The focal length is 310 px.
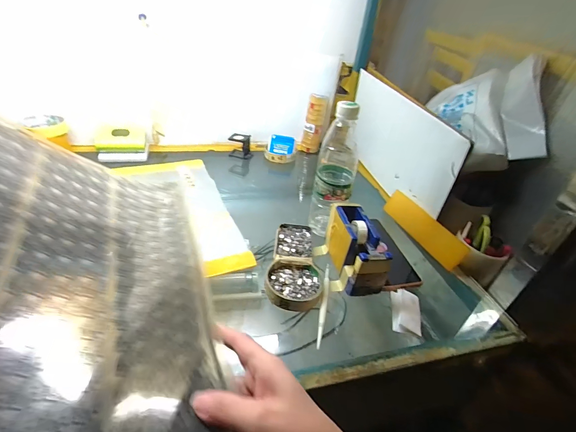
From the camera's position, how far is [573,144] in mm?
454

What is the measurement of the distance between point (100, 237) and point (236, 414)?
0.361 metres

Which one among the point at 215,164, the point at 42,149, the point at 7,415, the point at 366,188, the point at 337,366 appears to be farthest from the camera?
the point at 215,164

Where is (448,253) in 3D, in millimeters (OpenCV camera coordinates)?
(273, 64, 528)

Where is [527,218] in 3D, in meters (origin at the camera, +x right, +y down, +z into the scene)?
(0.394, 0.005, 0.512)

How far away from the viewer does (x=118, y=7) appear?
72.9 cm

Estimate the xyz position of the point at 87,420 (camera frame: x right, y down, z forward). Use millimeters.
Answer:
(-179, 182, 277)

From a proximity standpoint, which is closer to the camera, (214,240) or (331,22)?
(214,240)

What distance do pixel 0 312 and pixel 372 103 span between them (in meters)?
0.779

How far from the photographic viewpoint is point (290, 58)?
838 mm

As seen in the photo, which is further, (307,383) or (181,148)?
(181,148)

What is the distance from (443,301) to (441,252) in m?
0.118

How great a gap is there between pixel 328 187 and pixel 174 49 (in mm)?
604

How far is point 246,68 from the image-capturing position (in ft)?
2.793

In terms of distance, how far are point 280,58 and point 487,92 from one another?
517 millimetres

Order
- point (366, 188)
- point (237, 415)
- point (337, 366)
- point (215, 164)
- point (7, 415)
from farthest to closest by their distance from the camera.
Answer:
point (215, 164) > point (366, 188) > point (337, 366) > point (7, 415) > point (237, 415)

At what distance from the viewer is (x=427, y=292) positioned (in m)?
0.653

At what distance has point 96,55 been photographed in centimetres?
75.2

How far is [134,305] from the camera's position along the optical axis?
37.6cm

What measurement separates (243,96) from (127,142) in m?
0.331

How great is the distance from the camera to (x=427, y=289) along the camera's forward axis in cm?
64.7

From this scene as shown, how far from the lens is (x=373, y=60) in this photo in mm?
865

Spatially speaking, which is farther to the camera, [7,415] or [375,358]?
[375,358]
